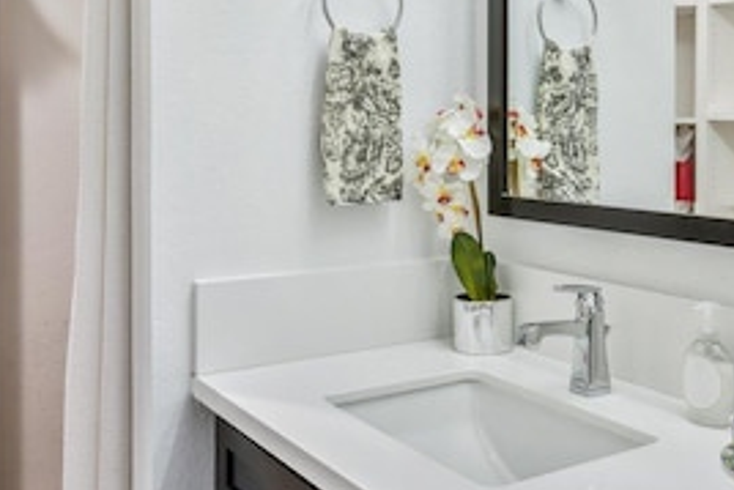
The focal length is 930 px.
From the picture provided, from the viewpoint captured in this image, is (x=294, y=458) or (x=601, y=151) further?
(x=601, y=151)

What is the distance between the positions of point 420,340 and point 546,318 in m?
0.26

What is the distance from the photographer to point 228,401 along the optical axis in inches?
56.9

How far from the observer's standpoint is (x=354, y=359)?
163 centimetres

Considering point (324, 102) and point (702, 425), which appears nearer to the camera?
point (702, 425)

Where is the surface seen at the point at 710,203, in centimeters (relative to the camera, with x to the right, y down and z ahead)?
(49, -6, 127)

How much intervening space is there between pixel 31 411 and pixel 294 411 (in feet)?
5.49

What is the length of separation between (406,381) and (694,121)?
60 cm

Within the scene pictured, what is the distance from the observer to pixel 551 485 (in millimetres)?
1057

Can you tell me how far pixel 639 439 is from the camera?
1.23 m

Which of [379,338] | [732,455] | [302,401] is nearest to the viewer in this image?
[732,455]

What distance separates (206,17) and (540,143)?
595 millimetres

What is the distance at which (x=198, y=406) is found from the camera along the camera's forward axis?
1.59 m

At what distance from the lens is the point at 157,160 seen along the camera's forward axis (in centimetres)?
152

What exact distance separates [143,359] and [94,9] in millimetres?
582

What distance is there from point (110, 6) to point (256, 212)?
1.37ft

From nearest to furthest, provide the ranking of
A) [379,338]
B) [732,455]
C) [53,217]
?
1. [732,455]
2. [379,338]
3. [53,217]

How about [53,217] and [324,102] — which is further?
[53,217]

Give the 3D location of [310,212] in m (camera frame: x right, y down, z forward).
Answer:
(-0.09, -0.06, 1.65)

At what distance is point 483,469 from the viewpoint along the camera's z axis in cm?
147

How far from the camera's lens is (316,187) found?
5.40ft

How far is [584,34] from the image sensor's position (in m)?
1.49

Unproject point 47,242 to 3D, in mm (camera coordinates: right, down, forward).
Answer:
(-881, -20, 2787)
